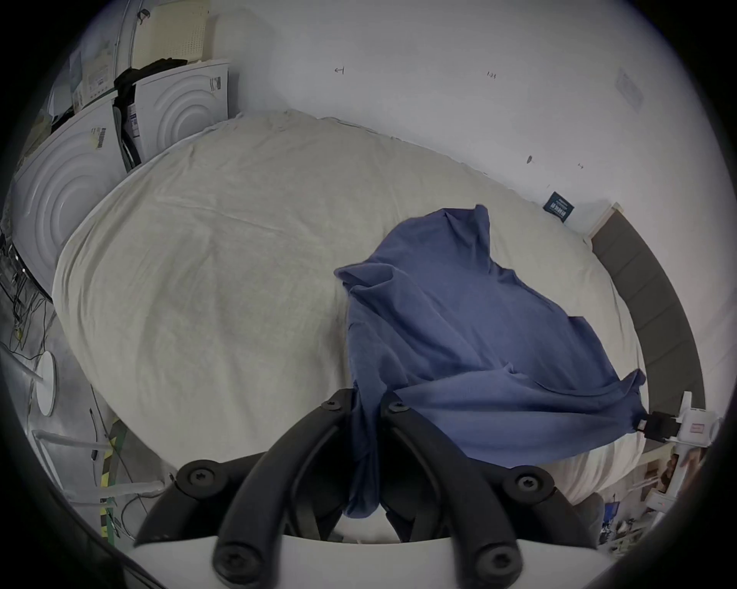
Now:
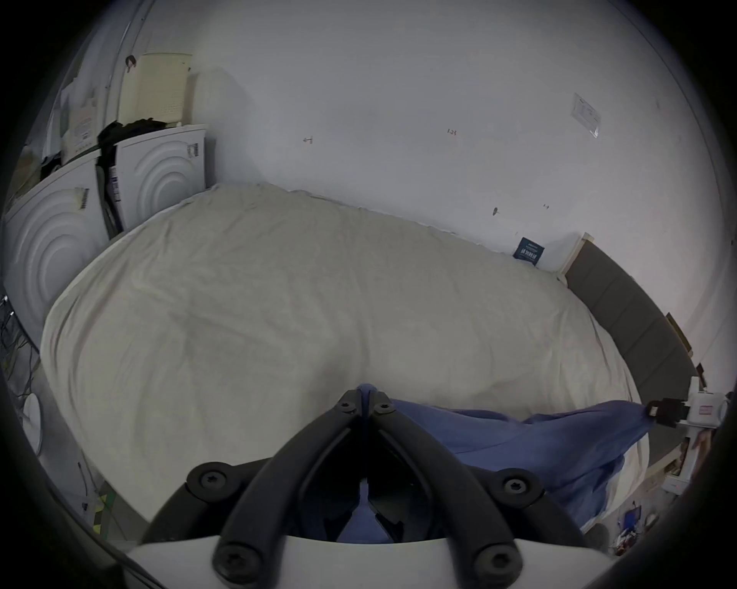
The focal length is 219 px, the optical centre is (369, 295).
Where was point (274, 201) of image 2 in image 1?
[303, 125]
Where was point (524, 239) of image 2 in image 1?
[555, 194]
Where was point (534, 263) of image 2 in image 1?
[562, 220]
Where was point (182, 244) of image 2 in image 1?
[208, 160]
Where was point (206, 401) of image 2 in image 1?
[229, 292]
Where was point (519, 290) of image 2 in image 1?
[547, 238]
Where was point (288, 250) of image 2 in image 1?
[321, 162]
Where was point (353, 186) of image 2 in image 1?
[385, 117]
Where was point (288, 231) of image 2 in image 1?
[320, 147]
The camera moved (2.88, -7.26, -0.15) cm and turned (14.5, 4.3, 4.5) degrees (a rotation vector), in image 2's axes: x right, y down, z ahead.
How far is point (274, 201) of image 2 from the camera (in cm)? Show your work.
In image 1: (303, 125)
Lens distortion: too large to triangulate
Depth ≈ 75.4 cm
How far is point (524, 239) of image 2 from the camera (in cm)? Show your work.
In image 1: (555, 194)
Lens distortion: too large to triangulate
Depth ≈ 96.6 cm
